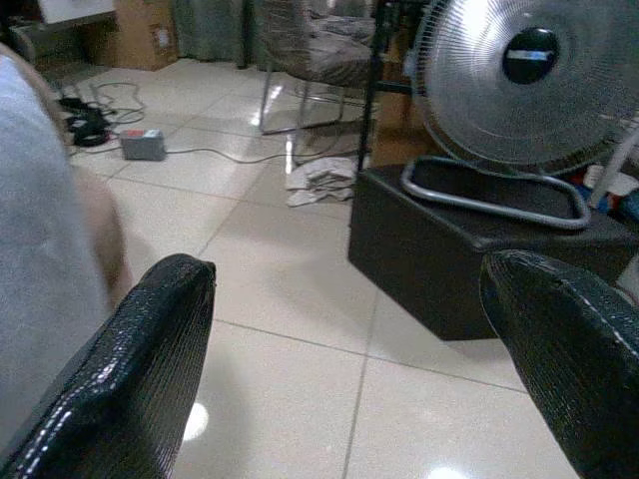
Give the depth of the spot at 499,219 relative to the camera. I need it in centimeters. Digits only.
88.0
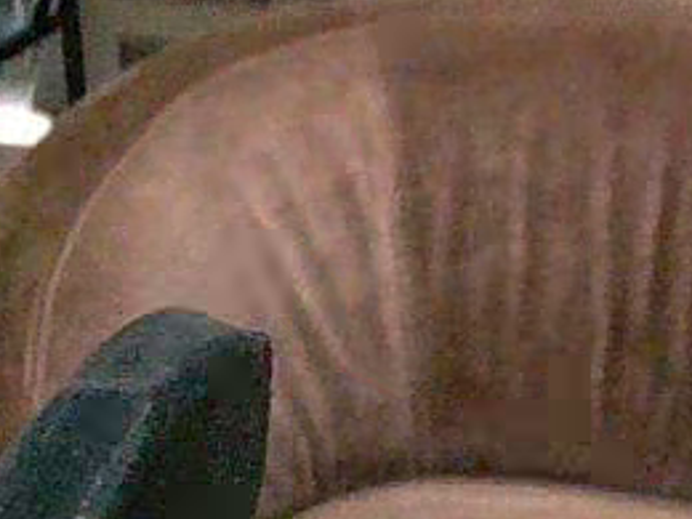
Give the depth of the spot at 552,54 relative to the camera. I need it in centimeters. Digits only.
79.1
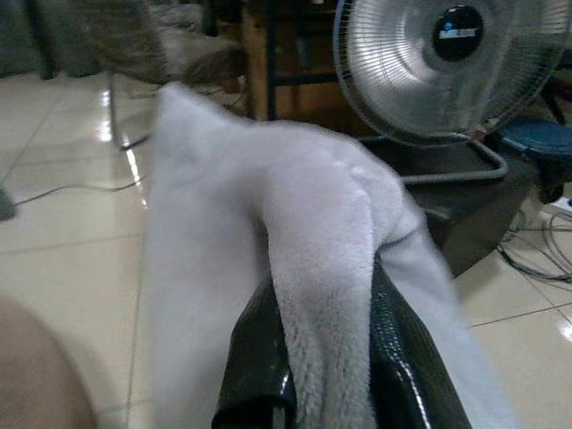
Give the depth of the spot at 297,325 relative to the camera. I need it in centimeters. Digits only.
6.1
